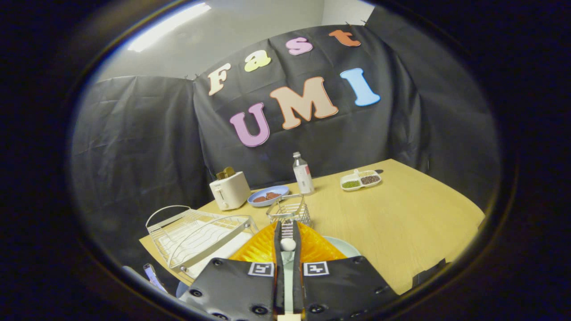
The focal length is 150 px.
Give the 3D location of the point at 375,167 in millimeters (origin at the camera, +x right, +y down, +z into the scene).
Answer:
(413, 6, 618)

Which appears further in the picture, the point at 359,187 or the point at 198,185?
the point at 198,185

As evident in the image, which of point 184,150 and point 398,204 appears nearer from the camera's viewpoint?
point 398,204

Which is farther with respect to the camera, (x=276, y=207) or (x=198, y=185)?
(x=198, y=185)

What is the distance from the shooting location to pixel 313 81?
762 mm

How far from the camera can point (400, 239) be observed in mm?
177

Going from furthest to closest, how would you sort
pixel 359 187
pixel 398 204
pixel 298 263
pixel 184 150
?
pixel 184 150 > pixel 359 187 > pixel 398 204 > pixel 298 263

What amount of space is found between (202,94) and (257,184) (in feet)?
3.62

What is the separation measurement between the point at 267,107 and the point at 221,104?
1.474 ft

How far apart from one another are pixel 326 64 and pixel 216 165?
124.6 centimetres

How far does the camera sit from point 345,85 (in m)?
0.70

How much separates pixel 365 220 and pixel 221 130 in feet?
3.87

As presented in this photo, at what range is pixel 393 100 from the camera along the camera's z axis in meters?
0.59

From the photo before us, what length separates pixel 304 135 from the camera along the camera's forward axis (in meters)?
0.89

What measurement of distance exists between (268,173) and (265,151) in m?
0.18

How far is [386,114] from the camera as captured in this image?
63.5 centimetres

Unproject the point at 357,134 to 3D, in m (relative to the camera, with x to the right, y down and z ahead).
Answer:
(0.391, -0.206, 0.753)

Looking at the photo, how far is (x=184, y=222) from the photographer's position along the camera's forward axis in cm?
54.7

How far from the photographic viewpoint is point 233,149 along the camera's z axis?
3.563 feet

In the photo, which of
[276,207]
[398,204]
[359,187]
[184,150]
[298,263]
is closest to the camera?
[298,263]

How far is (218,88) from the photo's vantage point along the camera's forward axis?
985 millimetres

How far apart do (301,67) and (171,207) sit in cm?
145.2

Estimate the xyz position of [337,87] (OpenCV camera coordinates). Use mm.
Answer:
(292, -548, 725)
